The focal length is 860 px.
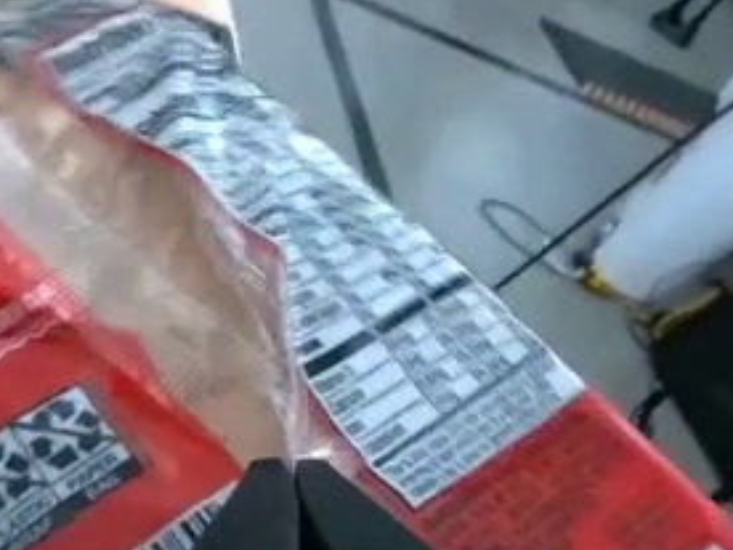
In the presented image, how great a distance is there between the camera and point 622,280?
2586mm

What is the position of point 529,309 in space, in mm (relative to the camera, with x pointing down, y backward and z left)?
(92, -2280, -397)

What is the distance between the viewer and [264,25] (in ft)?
8.035

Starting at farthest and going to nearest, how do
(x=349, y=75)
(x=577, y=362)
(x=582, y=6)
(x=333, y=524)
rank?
(x=582, y=6)
(x=349, y=75)
(x=577, y=362)
(x=333, y=524)

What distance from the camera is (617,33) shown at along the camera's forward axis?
164.12 inches

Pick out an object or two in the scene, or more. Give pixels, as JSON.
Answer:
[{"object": "bag", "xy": [168, 208]}]

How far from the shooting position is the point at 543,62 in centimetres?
345.0

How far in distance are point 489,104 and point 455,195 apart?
621mm

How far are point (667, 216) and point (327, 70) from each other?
0.994m

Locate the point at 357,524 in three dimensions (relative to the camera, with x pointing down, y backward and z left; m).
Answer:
(0.025, -0.085, 0.001)

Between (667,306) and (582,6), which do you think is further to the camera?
(582,6)

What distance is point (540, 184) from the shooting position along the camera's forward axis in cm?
276.9

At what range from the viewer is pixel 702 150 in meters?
2.421

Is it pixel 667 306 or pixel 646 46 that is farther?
pixel 646 46

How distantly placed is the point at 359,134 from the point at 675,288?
0.990 metres

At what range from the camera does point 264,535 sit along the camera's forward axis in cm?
8.0

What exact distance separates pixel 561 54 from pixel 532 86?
1.460ft

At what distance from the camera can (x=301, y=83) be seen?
2.358 metres
